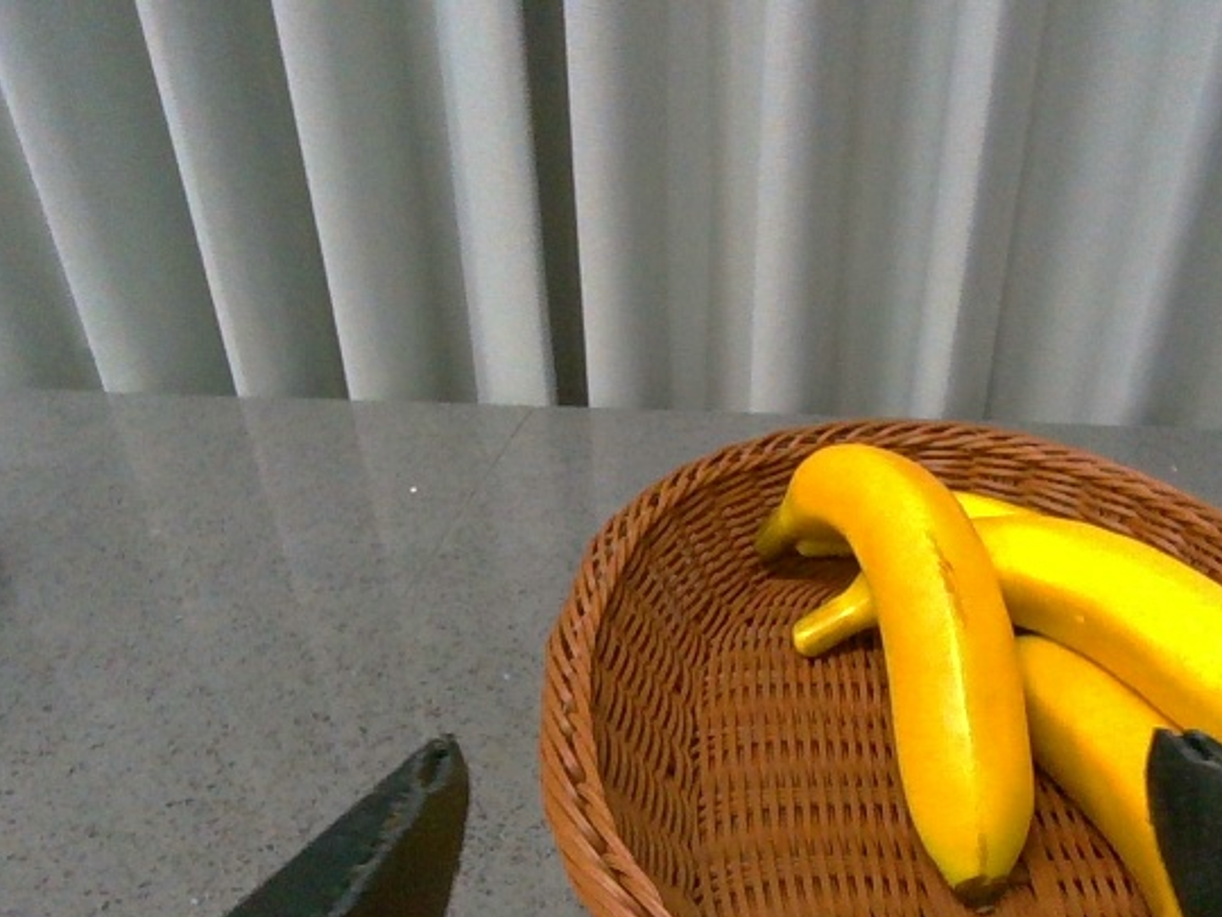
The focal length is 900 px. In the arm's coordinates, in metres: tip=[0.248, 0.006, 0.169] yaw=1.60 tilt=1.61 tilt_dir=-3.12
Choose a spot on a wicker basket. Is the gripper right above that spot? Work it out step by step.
Wicker basket: pixel (745, 859)
Spot straight below the gripper: below the picture
Gap right in the picture ≈ 0.002 m
Gap up in the picture ≈ 0.121 m
Picture right, in the arm's axes = (cos(yaw), sin(yaw)) = (cos(1.60), sin(1.60)) = (-0.029, 1.000)
Picture up, in the arm's axes = (-sin(yaw), cos(yaw)) = (-1.000, -0.029)
Move = gap right * picture right + gap up * picture up = 0.002 * (-0.029, 1.000) + 0.121 * (-1.000, -0.029) = (-0.121, -0.002) m
Target = tip + move = (0.248, 0.006) + (-0.121, -0.002) = (0.127, 0.004) m
Length of the move = sqrt((-0.121)^2 + (-0.002)^2) = 0.121 m
Lined up (within 0.02 m)? 0.121 >= 0.02, so no
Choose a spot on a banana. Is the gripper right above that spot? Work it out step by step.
Banana: pixel (926, 578)
Spot straight below the gripper: below the picture
Gap right in the picture ≈ 0.061 m
Gap up in the picture ≈ 0.170 m
Picture right, in the arm's axes = (cos(yaw), sin(yaw)) = (cos(1.60), sin(1.60)) = (-0.029, 1.000)
Picture up, in the arm's axes = (-sin(yaw), cos(yaw)) = (-1.000, -0.029)
Move = gap right * picture right + gap up * picture up = 0.061 * (-0.029, 1.000) + 0.170 * (-1.000, -0.029) = (-0.172, 0.056) m
Target = tip + move = (0.248, 0.006) + (-0.172, 0.056) = (0.076, 0.062) m
Length of the move = sqrt((-0.172)^2 + 0.056^2) = 0.181 m
Lined up (within 0.02 m)? 0.181 >= 0.02, so no
